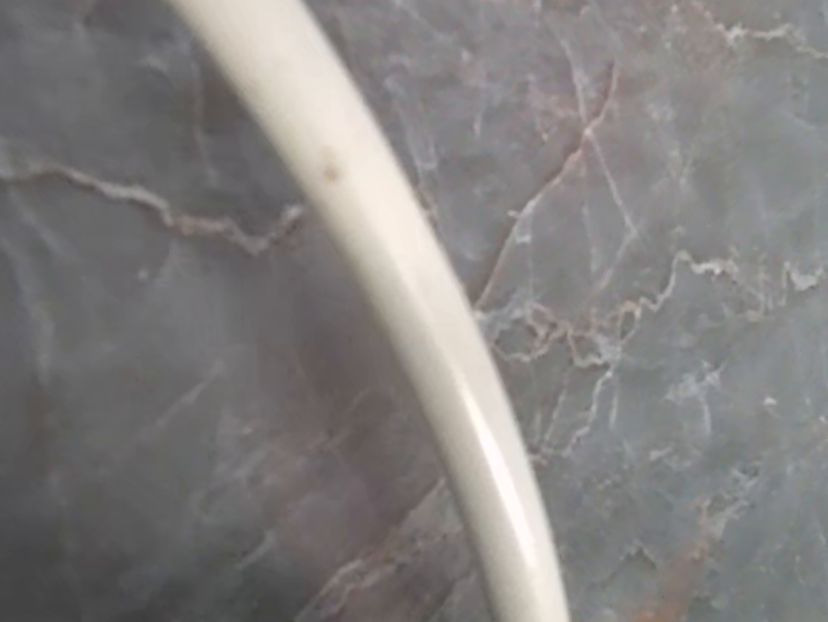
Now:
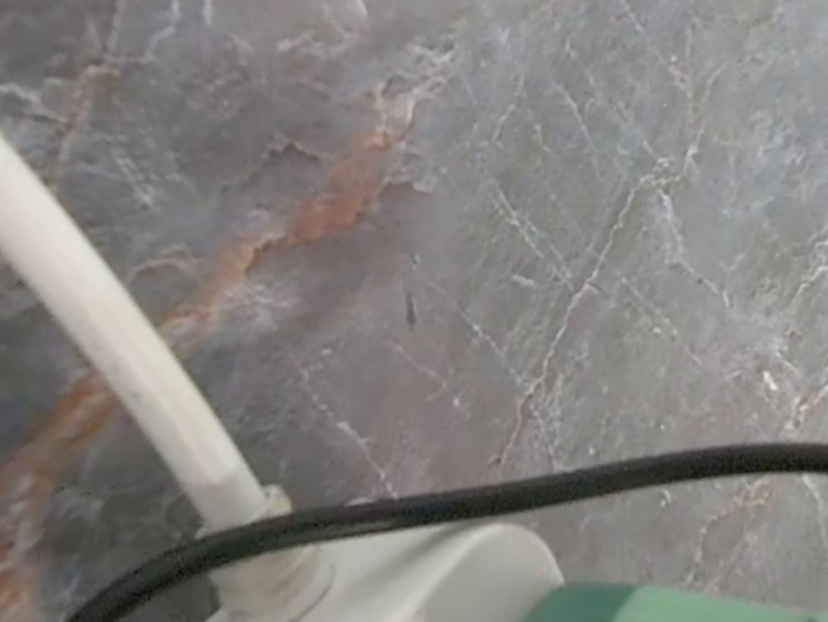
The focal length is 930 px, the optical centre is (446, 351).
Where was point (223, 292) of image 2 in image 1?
out of view
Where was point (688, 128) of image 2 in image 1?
out of view
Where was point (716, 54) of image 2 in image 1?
out of view
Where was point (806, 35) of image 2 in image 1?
out of view
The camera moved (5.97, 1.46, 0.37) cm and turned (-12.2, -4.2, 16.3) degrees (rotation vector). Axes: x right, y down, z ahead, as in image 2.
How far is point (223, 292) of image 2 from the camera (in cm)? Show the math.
In image 1: out of view, so can't triangulate
Depth by eye ≈ 11.8 cm
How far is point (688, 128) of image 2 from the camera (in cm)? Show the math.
In image 1: out of view, so can't triangulate
Depth by eye ≈ 18.0 cm
